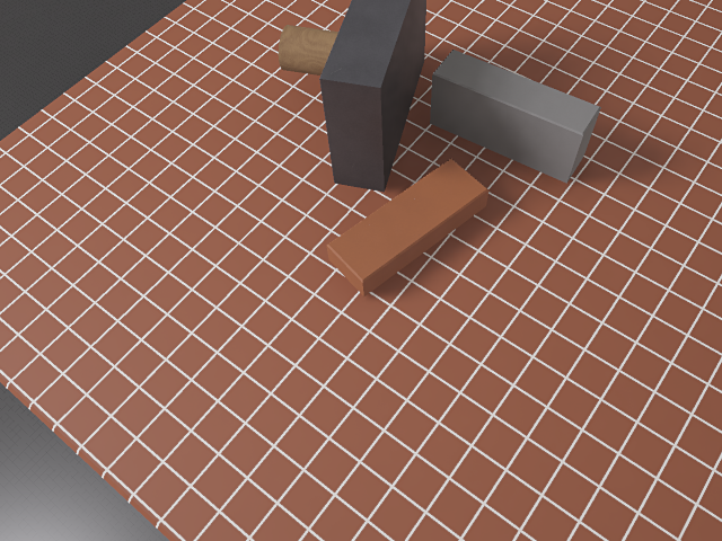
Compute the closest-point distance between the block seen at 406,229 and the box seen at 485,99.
2.9 centimetres
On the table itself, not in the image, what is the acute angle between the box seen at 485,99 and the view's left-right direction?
33 deg
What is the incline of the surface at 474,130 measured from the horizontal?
90 deg
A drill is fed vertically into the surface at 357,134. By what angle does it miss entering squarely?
90 deg
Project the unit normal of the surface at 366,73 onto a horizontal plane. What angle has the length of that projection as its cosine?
90 deg
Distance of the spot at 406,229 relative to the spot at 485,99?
8.6 centimetres
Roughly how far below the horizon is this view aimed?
59 deg
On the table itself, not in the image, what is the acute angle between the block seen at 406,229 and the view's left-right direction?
39 deg
